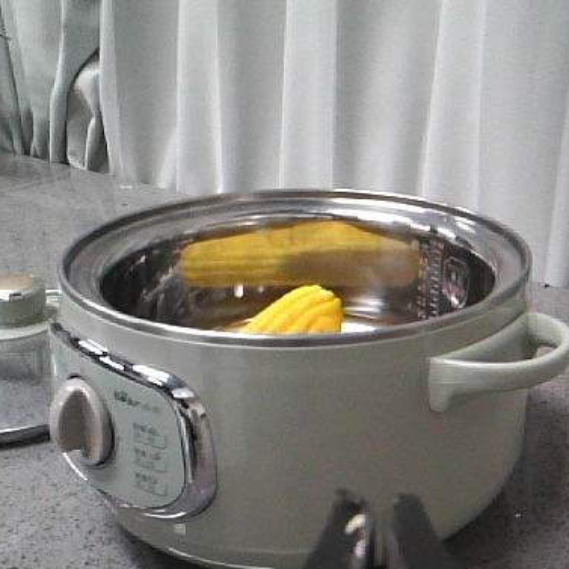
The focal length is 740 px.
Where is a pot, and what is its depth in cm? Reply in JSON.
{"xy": [325, 423], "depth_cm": 29.7}
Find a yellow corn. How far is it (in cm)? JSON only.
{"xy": [296, 311], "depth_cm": 40.6}
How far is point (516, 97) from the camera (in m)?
0.674
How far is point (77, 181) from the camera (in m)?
1.054
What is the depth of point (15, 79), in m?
1.188
